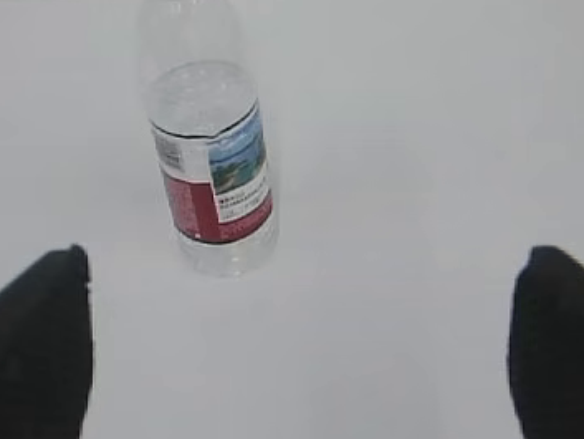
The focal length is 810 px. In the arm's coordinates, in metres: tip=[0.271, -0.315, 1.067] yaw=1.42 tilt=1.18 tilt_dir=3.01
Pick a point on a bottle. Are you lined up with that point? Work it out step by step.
Bottle: pixel (204, 106)
Going straight down, the gripper lands: below the image
Gap right in the image ~ -0.048 m
Gap up in the image ~ 0.216 m
Image right, in the arm's axes = (cos(yaw), sin(yaw)) = (cos(1.42), sin(1.42)) = (0.150, 0.989)
Image up, in the arm's axes = (-sin(yaw), cos(yaw)) = (-0.989, 0.150)
Move = gap right * image right + gap up * image up = -0.048 * (0.150, 0.989) + 0.216 * (-0.989, 0.150) = (-0.221, -0.015) m
Target = tip + move = (0.271, -0.315) + (-0.221, -0.015) = (0.050, -0.330) m
Length of the move = sqrt((-0.221)**2 + (-0.015)**2) = 0.222 m
Lined up (within 0.02 m)? 0.222 >= 0.02, so no
